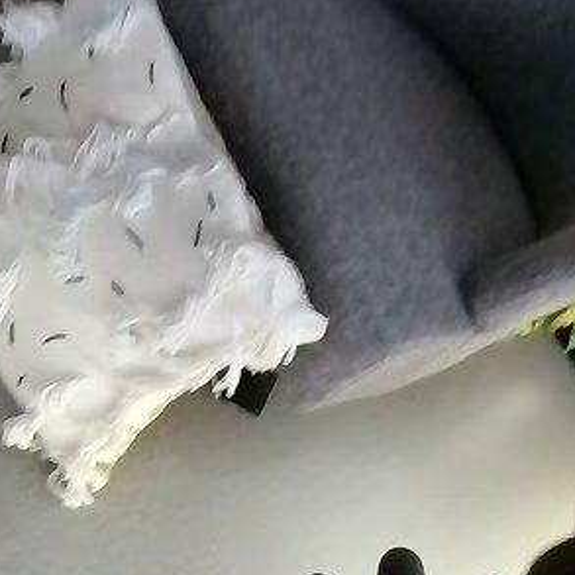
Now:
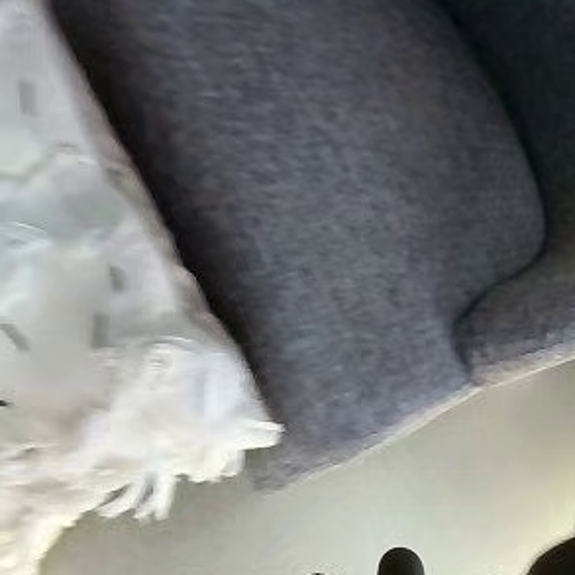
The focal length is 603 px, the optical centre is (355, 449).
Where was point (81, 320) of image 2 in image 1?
[185, 228]
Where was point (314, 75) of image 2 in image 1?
[353, 85]
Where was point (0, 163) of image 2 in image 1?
[132, 115]
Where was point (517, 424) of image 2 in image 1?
[513, 429]
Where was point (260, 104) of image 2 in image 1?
[313, 98]
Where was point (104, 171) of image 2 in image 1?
[201, 131]
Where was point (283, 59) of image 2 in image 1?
[331, 70]
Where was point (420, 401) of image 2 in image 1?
[433, 328]
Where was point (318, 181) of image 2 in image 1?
[356, 156]
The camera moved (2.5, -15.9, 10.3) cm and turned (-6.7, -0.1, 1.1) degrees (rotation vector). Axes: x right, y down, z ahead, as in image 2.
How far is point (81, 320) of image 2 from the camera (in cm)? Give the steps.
Same point in image 1: (185, 228)
Lens distortion: small
With the camera's turn undone = (185, 228) rotated by (6.7, 0.1, -1.1) degrees = (172, 148)
Disparity in y = 148 - 320 = -172 px
Pixels from centre = 148 - 449 = -301 px
Depth = (focal length × move down - pixels from centre × move ahead) / disparity = (603 × (-15.9) - (-301) × 10.3) / (-172) = (-9587.7 - (-3100.3)) / (-172) = -6487.4 / (-172) = 37.7 cm
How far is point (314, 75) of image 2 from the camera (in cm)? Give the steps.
Same point in image 1: (353, 85)
Lens distortion: small
With the camera's turn undone = (353, 85) rotated by (6.7, 0.1, -1.1) degrees = (346, -19)
Disparity in y = -19 - 75 = -94 px
Pixels from centre = -19 - 449 = -468 px
Depth = (focal length × move down - pixels from centre × move ahead) / disparity = (603 × (-15.9) - (-468) × 10.3) / (-94) = (-9587.7 - (-4820.4)) / (-94) = -4767.3 / (-94) = 50.7 cm
